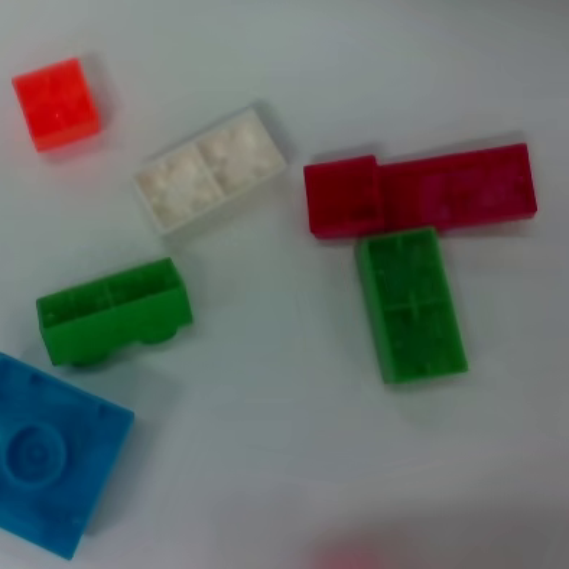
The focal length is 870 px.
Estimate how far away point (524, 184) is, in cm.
19.9
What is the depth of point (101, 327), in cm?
18.6
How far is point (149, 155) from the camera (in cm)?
20.9
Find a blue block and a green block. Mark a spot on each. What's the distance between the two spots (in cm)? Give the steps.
Blue block: pixel (32, 457), depth: about 18.3 cm
Green block: pixel (405, 283), depth: about 19.4 cm
Gap across the image: about 8.8 cm
Depth gap = 19.4 - 18.3 = 1.1 cm
Straight-line distance = sqrt(gap across the image^2 + depth gap^2) = sqrt(8.8^2 + 1.1^2) = 8.9 cm
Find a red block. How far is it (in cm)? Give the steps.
Pixel: (55, 96)
Edges: (45, 68), (70, 142)
Apparent size = sqrt((70 - 45)^2 + (142 - 68)^2) = 78 px
Real size: about 1.8 cm
Depth = focal length * real size / apparent size = 870 * 1.8 / 78 = 20.1 cm
